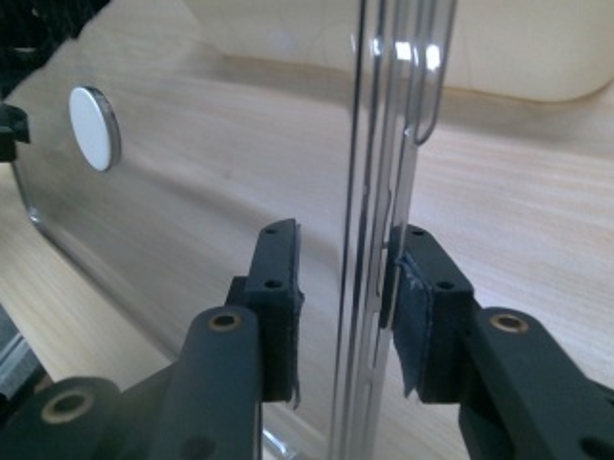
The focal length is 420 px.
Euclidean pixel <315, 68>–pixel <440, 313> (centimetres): 23
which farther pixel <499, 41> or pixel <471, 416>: pixel <499, 41>
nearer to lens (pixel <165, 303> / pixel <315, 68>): pixel <165, 303>
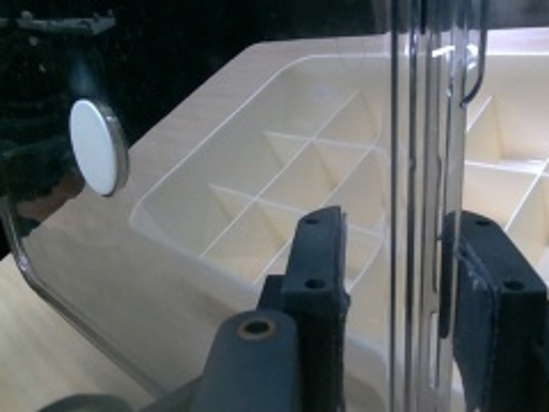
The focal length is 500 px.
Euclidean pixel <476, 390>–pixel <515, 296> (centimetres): 2
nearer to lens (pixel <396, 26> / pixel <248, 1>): pixel <396, 26>
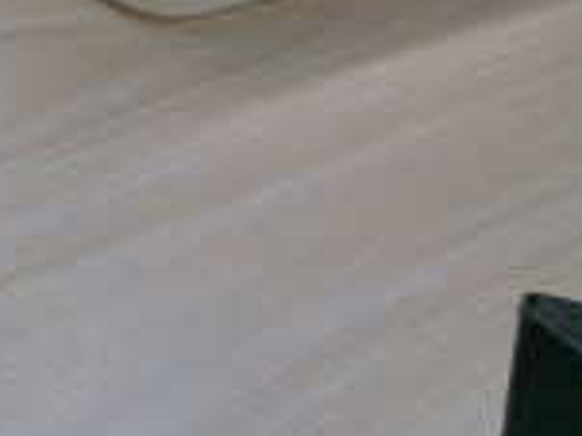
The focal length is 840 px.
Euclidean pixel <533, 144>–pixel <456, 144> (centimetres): 3
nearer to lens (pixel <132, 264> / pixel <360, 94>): pixel <132, 264>
